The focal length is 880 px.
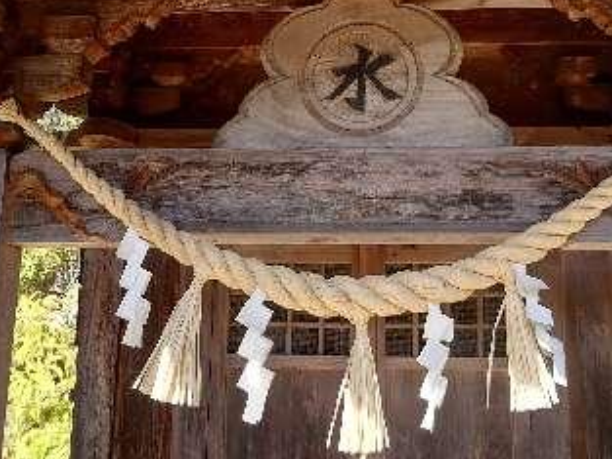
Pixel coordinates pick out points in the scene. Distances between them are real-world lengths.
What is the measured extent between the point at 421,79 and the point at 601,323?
1795 mm

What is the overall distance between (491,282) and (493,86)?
76.4 inches

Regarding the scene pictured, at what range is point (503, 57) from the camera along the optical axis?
14.1ft

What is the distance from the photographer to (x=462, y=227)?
9.38ft

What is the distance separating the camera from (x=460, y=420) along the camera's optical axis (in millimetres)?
4170

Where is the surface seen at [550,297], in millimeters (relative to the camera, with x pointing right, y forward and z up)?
(1181, 4252, -330)

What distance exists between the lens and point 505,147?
2941 mm

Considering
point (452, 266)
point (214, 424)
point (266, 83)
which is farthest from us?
point (214, 424)

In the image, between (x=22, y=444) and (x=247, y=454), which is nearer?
(x=247, y=454)

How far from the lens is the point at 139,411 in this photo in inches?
166

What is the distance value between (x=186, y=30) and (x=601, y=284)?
2319mm

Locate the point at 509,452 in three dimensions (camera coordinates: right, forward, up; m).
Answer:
(0.95, 4.13, -1.03)

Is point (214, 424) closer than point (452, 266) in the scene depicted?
No

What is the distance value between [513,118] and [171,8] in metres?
2.01

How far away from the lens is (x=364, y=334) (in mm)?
2719

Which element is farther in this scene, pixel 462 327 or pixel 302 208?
pixel 462 327

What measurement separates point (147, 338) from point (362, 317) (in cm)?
194

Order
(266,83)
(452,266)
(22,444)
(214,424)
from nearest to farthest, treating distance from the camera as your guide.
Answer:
(452,266) < (266,83) < (214,424) < (22,444)

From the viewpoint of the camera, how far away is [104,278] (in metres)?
4.37

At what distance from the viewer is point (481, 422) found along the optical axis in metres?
4.16

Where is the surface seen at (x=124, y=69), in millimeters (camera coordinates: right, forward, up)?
(-886, 4313, 783)

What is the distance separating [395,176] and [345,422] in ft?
2.64

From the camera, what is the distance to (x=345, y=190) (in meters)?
2.92
